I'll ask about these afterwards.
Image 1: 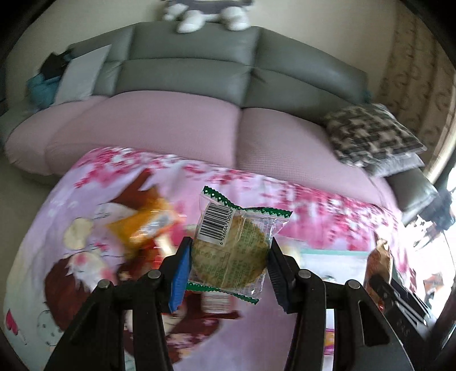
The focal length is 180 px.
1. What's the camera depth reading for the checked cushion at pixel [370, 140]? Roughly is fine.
approx. 0.46 m
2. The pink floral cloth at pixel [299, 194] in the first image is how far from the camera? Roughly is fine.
approx. 0.38 m
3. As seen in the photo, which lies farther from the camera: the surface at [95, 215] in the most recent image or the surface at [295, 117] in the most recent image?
the surface at [295, 117] in the most recent image
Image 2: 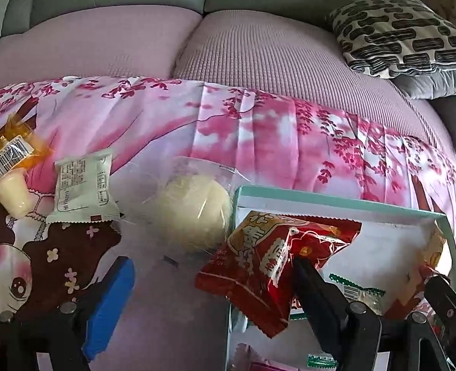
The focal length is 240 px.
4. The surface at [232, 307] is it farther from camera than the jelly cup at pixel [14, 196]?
no
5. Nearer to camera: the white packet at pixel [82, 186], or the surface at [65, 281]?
the surface at [65, 281]
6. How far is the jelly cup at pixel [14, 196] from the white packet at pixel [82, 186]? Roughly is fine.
approx. 0.08 m
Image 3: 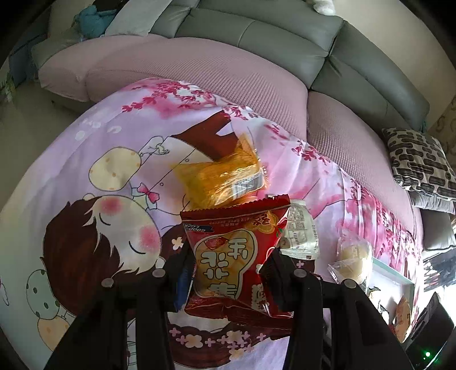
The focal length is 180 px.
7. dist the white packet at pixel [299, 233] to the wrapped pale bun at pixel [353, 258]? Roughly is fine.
approx. 0.09 m
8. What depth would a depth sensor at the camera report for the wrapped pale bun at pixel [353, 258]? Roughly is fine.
approx. 0.17 m
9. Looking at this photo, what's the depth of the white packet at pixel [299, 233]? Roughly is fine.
approx. 0.19 m
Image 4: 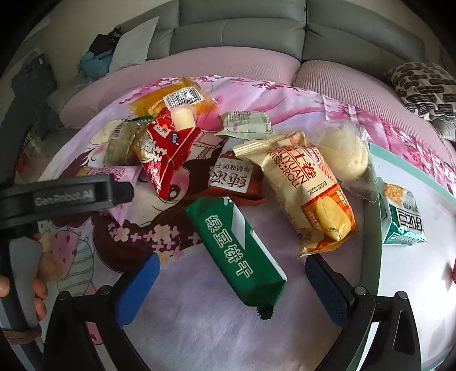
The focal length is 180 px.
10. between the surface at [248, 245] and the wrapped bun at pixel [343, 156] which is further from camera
the wrapped bun at pixel [343, 156]
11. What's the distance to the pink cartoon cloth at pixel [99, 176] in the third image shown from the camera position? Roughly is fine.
approx. 0.16 m
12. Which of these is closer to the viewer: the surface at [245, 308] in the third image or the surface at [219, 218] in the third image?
the surface at [245, 308] in the third image
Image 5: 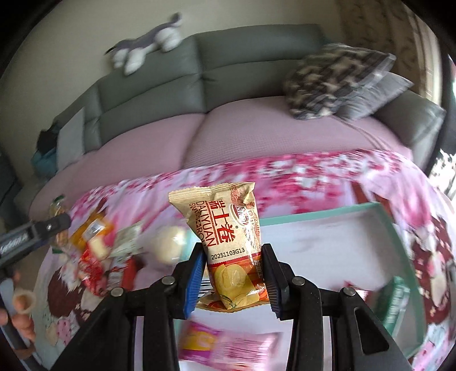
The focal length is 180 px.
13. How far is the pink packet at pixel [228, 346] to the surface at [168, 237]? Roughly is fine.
approx. 0.16 m
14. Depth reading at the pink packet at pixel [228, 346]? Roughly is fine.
approx. 0.12 m
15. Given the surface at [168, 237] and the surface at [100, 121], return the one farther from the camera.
the surface at [100, 121]
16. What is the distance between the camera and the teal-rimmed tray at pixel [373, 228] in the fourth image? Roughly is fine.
approx. 0.10 m
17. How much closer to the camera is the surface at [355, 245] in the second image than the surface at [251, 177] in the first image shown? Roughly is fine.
0.19 m
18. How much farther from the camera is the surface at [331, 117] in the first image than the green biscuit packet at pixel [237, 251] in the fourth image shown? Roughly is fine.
0.56 m
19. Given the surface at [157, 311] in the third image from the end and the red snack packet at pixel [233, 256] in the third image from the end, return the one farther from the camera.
the red snack packet at pixel [233, 256] in the third image from the end
